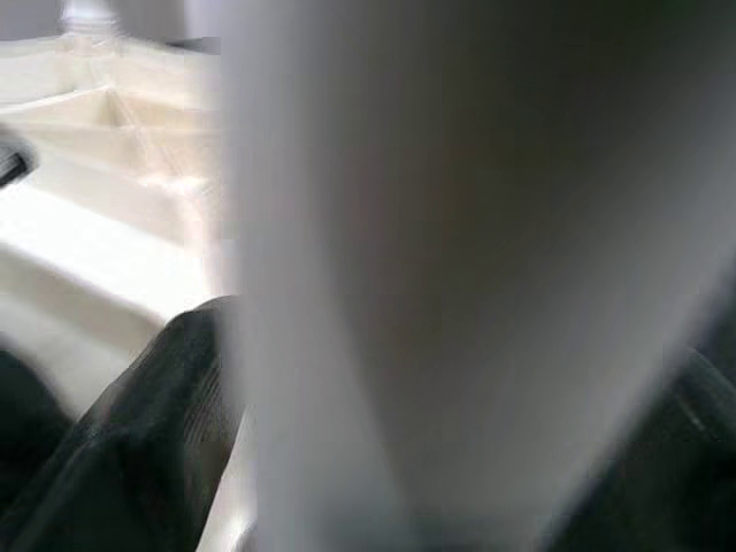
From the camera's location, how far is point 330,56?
0.044 m

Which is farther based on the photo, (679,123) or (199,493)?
(199,493)

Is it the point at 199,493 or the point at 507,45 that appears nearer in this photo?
the point at 507,45

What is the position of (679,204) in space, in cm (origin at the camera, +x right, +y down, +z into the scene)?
(3.2, -0.6, 4.6)

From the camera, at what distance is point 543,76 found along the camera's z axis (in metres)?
0.041

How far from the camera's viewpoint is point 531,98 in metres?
0.042

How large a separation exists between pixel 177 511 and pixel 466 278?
0.156 feet

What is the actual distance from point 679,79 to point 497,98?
0.016m

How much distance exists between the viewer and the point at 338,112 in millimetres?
46

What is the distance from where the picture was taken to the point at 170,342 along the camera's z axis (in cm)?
6.8

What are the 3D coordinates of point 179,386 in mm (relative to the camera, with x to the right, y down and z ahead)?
(-24, 16, 60)

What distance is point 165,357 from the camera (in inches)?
2.56

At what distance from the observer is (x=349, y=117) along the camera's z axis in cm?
4.7

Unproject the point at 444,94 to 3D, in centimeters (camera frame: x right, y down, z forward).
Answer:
(0.7, -1.6, 4.3)

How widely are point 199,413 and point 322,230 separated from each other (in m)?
0.032

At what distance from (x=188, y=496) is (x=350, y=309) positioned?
33 millimetres

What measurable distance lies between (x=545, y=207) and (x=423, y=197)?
12 mm

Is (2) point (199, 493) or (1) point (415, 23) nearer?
(1) point (415, 23)

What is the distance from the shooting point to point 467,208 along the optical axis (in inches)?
1.85

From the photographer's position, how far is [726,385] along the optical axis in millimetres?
61
